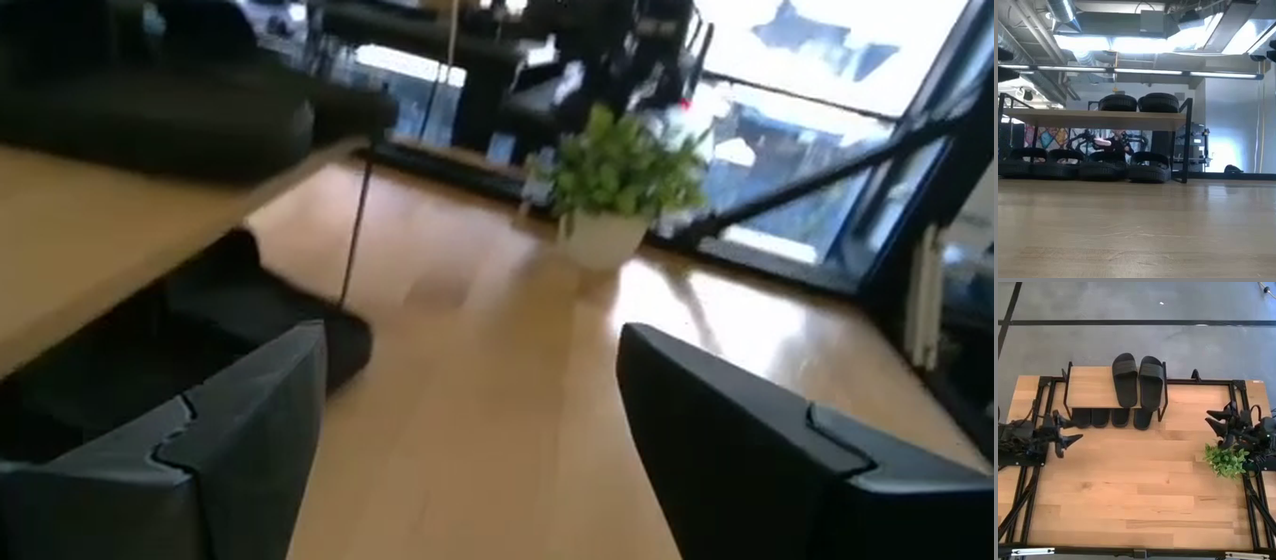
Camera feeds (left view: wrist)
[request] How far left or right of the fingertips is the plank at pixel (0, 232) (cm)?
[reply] Left by 15.3 cm
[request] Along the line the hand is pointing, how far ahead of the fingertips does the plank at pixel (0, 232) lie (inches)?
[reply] Approx. 3.9 in
